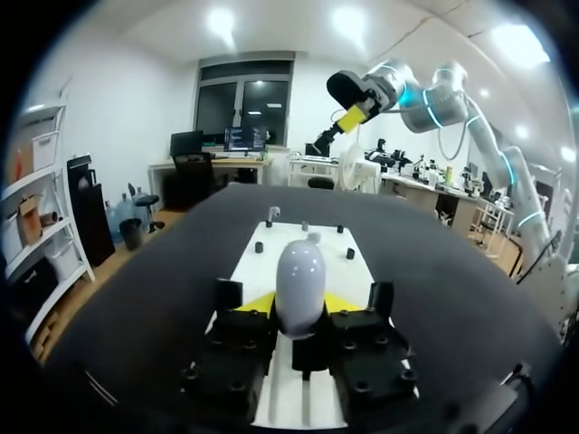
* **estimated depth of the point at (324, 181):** 203.2 cm
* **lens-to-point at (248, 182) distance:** 222.0 cm
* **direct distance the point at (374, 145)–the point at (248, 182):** 194.1 cm
